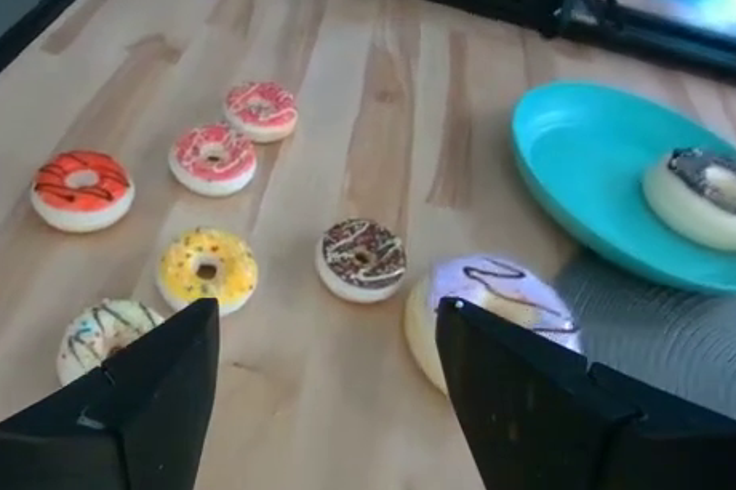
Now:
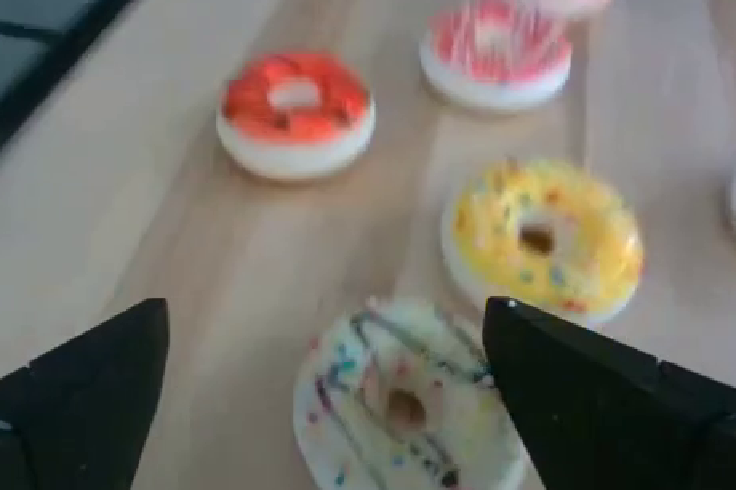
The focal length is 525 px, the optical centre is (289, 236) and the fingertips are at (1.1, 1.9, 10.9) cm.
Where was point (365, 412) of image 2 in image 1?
[92, 353]
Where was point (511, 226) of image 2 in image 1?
[190, 263]
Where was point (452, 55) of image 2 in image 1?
[183, 161]
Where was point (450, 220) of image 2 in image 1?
[158, 258]
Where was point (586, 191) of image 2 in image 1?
[231, 246]
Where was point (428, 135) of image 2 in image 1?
[168, 206]
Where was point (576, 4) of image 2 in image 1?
[267, 133]
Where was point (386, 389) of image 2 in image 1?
[107, 344]
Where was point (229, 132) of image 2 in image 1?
[38, 200]
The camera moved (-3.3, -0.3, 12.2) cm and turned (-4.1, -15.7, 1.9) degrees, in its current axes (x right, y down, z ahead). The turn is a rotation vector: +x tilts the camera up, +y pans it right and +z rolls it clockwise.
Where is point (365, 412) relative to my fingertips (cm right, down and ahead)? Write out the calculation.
Same point in image 1: (92, 353)
Lens distortion: small
Without the rotation = (92, 353) rotated by (4.1, 15.7, -1.9) degrees = (249, 312)
Disparity in x = 249 - 365 = -116 px
Pixels from centre = 249 - 289 = -40 px
Depth = (focal length * move right - pixels from centre * move ahead) / disparity = (525 * (-3.3) - (-40) * 12.2) / (-116) = (-1732.5 - (-488)) / (-116) = -1244.5 / (-116) = 10.7 cm
Right of the camera = (x - centre x) * depth / focal length = (365 - 289) * 10.7 / 525 = 1.5 cm
Down from the camera = (y - centre y) * depth / focal length = (412 - 236) * 10.7 / 525 = 3.6 cm
Offset = (right, down, depth) - fingertips = (1.5, 3.6, 10.7) - (1.1, 1.9, 10.9) = (0.4, 1.7, -0.2) cm
Between the fingers? maybe
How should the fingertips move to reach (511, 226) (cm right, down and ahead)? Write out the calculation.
Same point in image 1: (190, 263)
Lens distortion: small
Without the rotation = (190, 263) rotated by (4.1, 15.7, -1.9) degrees = (336, 226)
Disparity in x = 336 - 511 = -175 px
Pixels from centre = 336 - 289 = 47 px
Depth = (focal length * move right - pixels from centre * move ahead) / disparity = (525 * (-3.3) - 47 * 12.2) / (-175) = (-1732.5 - 573.4) / (-175) = -2305.9 / (-175) = 13.2 cm
Right of the camera = (x - centre x) * depth / focal length = (511 - 289) * 13.2 / 525 = 5.6 cm
Down from the camera = (y - centre y) * depth / focal length = (226 - 236) * 13.2 / 525 = -0.3 cm
Offset = (right, down, depth) - fingertips = (5.6, -0.3, 13.2) - (1.1, 1.9, 10.9) = (4.5, -2.2, 2.3) cm
Between the fingers? no
